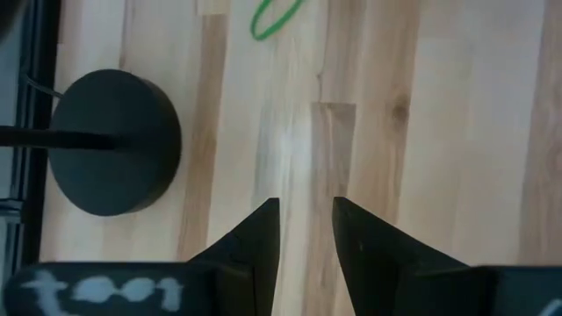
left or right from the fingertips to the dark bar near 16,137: left
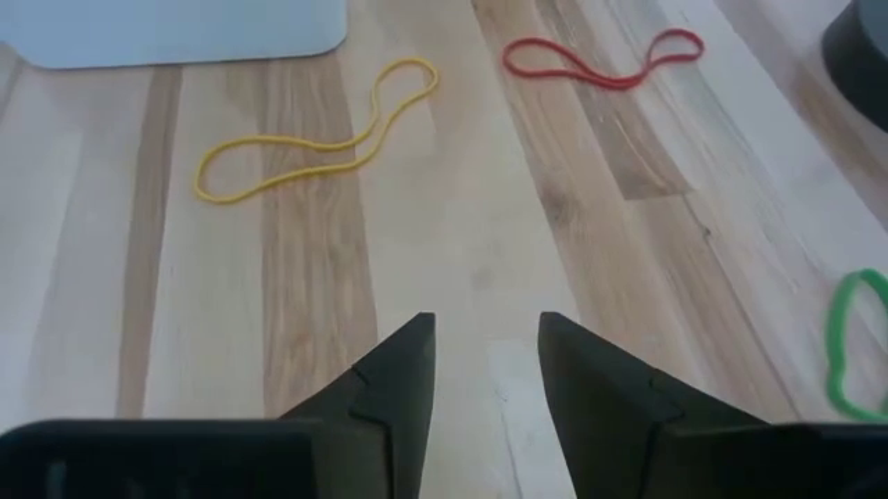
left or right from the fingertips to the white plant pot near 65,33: left
